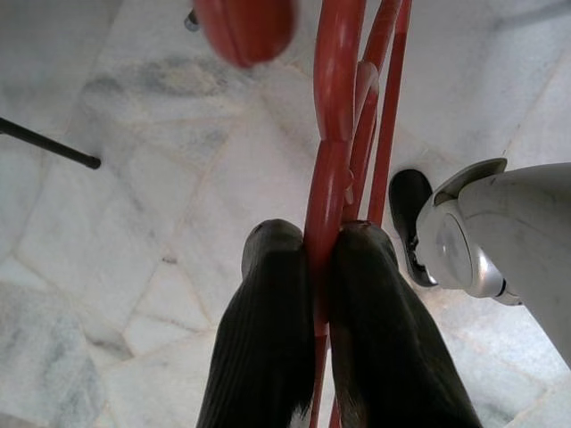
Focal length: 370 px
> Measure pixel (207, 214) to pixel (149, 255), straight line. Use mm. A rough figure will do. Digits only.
156
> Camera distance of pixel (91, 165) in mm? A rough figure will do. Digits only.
713
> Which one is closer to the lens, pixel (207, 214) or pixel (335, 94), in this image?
pixel (335, 94)
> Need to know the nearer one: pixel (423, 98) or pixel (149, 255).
pixel (423, 98)
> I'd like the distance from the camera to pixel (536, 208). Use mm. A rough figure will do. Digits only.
174
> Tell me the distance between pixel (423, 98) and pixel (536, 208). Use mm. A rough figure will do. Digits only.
463
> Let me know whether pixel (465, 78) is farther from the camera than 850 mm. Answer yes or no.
no
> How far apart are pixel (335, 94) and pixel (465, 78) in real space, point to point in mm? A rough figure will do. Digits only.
602
